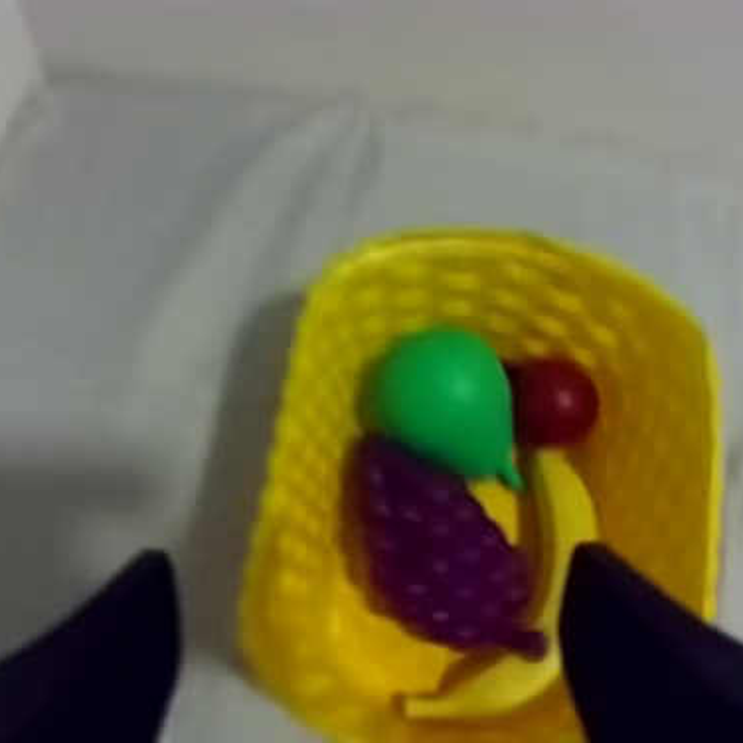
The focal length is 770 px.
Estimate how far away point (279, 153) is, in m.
0.511
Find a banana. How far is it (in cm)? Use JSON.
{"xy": [508, 682], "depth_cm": 32.3}
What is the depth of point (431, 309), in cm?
39.0
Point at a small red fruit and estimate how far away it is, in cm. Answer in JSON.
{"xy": [554, 394], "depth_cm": 39.2}
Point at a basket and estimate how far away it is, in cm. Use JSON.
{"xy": [554, 303], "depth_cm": 38.5}
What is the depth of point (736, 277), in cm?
46.8
